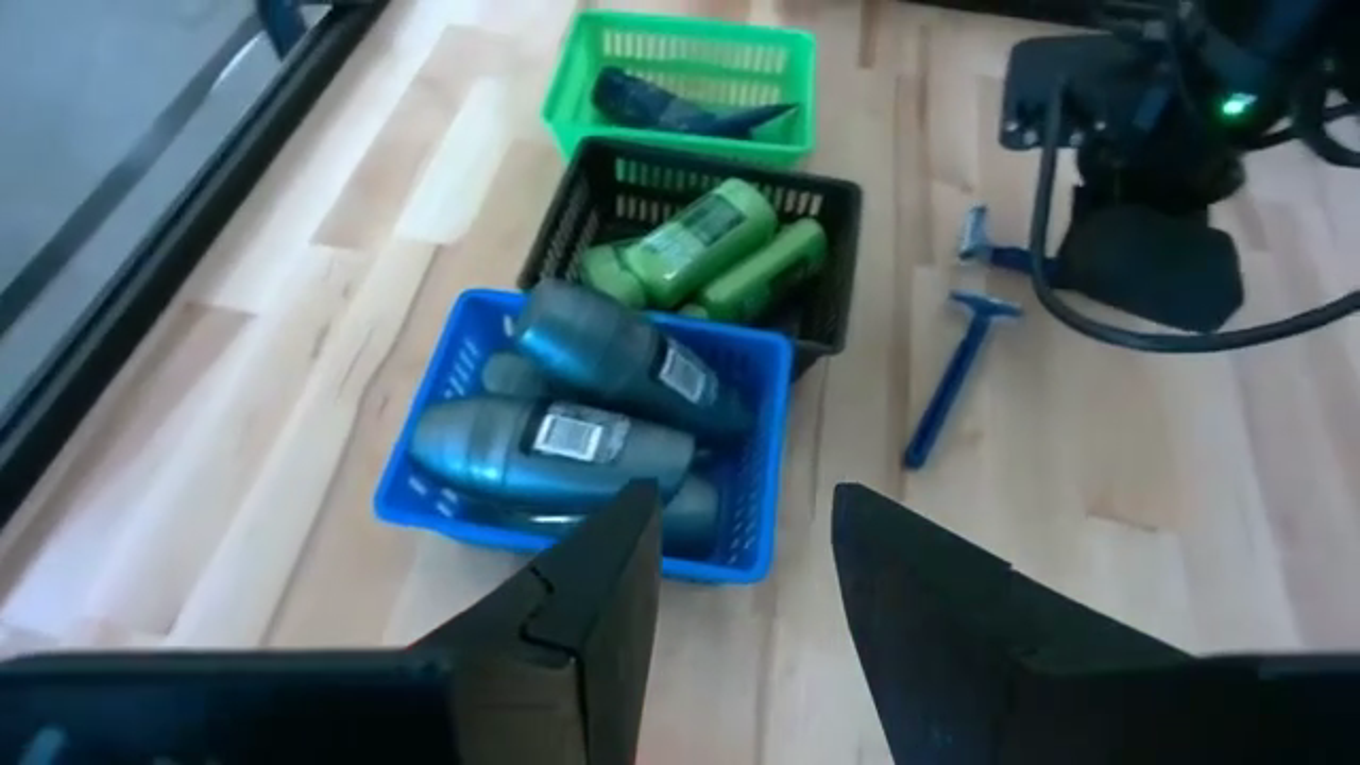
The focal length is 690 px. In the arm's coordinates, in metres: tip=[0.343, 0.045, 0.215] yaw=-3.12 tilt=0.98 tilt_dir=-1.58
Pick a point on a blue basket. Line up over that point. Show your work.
Blue basket: pixel (400, 496)
Spot straight below the gripper: (690, 738)
Offset right in the image ≈ -0.116 m
Offset up in the image ≈ 0.075 m
Image right, in the arm's axes = (cos(yaw), sin(yaw)) = (cos(-3.12), sin(-3.12)) = (-1.000, -0.022)
Image up, in the arm's axes = (-sin(yaw), cos(yaw)) = (0.022, -1.000)
Move = offset right · image right + offset up · image up = -0.116 · (-1.000, -0.022) + 0.075 · (0.022, -1.000) = (0.118, -0.072) m
Target = tip + move = (0.343, 0.045) + (0.118, -0.072) = (0.461, -0.027) m
Distance to move = √(0.118² + (-0.072)²) = 0.138 m
Lined up before moving (within 0.02 m)? 0.138 ≥ 0.02, so no
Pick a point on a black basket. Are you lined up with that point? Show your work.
Black basket: pixel (819, 298)
Spot straight below the gripper: (690, 738)
Offset right in the image ≈ 0.069 m
Offset up in the image ≈ 0.211 m
Image right, in the arm's axes = (cos(yaw), sin(yaw)) = (cos(-3.12), sin(-3.12)) = (-1.000, -0.022)
Image up, in the arm's axes = (-sin(yaw), cos(yaw)) = (0.022, -1.000)
Move = offset right · image right + offset up · image up = 0.069 · (-1.000, -0.022) + 0.211 · (0.022, -1.000) = (-0.064, -0.213) m
Target = tip + move = (0.343, 0.045) + (-0.064, -0.213) = (0.279, -0.168) m
Distance to move = √((-0.064)² + (-0.213)²) = 0.222 m
Lined up (within 0.02 m)? 0.222 ≥ 0.02, so no
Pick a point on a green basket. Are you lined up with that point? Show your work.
Green basket: pixel (681, 43)
Spot straight below the gripper: (690, 738)
Offset right in the image ≈ -0.009 m
Offset up in the image ≈ 0.388 m
Image right, in the arm's axes = (cos(yaw), sin(yaw)) = (cos(-3.12), sin(-3.12)) = (-1.000, -0.022)
Image up, in the arm's axes = (-sin(yaw), cos(yaw)) = (0.022, -1.000)
Move = offset right · image right + offset up · image up = -0.009 · (-1.000, -0.022) + 0.388 · (0.022, -1.000) = (0.018, -0.388) m
Target = tip + move = (0.343, 0.045) + (0.018, -0.388) = (0.361, -0.343) m
Distance to move = √(0.018² + (-0.388)²) = 0.388 m
Lined up (within 0.02 m)? 0.388 ≥ 0.02, so no
